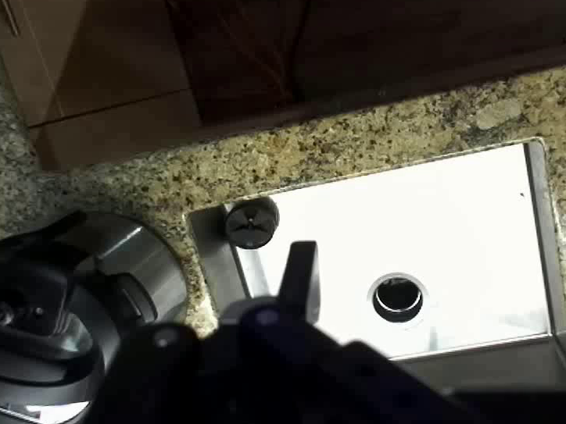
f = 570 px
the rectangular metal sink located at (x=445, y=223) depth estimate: 95.2 cm
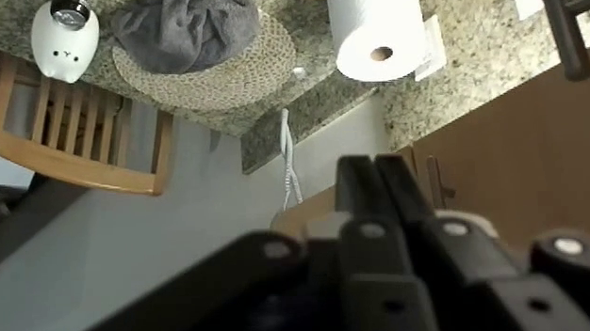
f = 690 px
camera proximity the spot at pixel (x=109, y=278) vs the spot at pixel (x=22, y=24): the spot at pixel (x=22, y=24)
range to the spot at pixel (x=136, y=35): 128.7 cm
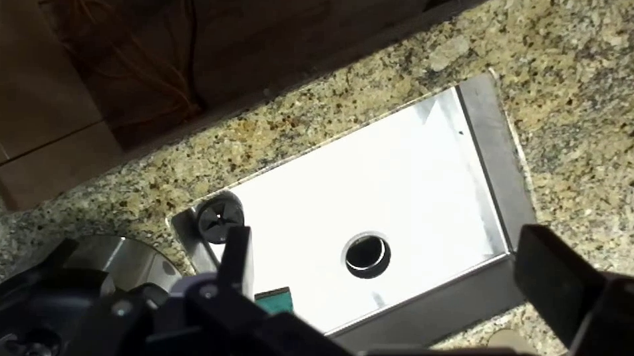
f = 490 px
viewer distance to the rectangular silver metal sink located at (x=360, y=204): 91.2 cm
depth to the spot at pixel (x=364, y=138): 88.2 cm
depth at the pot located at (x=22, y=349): 42.8 cm
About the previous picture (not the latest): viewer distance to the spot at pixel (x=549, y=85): 73.0 cm
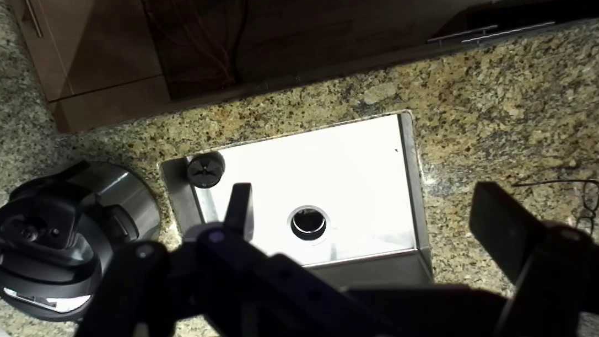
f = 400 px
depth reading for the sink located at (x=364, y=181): 98.9 cm
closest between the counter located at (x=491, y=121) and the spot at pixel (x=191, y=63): the counter located at (x=491, y=121)
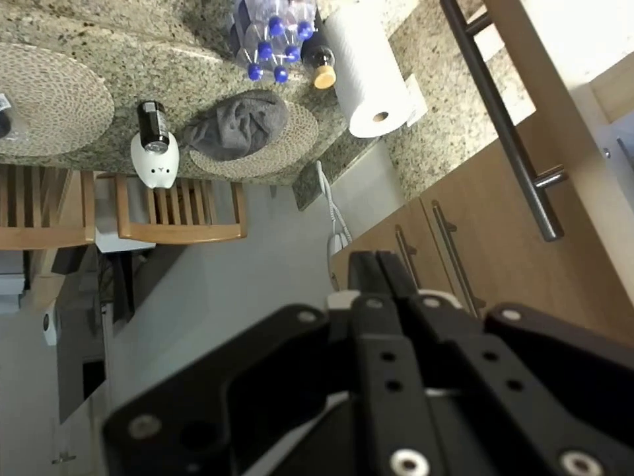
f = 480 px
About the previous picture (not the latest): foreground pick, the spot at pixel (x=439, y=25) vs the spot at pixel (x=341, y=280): the spot at pixel (x=341, y=280)
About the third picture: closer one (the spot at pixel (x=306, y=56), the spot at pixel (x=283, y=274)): the spot at pixel (x=283, y=274)
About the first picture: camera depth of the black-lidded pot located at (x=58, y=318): 65.3 cm
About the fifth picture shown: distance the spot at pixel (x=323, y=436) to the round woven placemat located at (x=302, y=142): 139.9 cm
